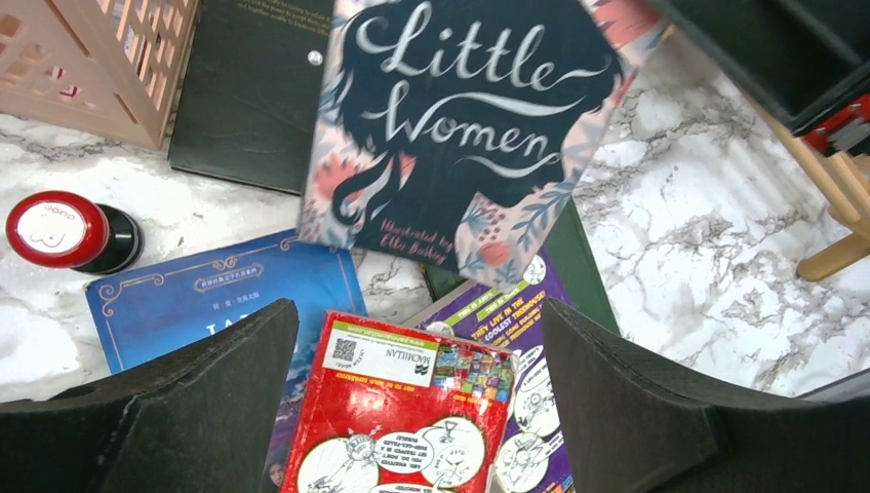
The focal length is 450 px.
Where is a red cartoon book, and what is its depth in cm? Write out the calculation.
Position in the image: (400, 421)
Opposite edges: (302, 400), (500, 444)
Apparent span = sqrt((500 - 302)^2 + (444 - 400)^2) = 203 px
Actual span ≈ 12.7 cm
Distance from the camera = focal length * actual span / apparent span = 450 * 12.7 / 203 = 28.2 cm
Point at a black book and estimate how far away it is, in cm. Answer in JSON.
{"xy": [246, 92], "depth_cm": 28.5}
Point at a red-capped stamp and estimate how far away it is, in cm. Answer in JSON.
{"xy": [62, 231], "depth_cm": 19.7}
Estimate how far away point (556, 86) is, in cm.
18.8
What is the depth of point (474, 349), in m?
0.288
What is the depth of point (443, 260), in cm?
25.1
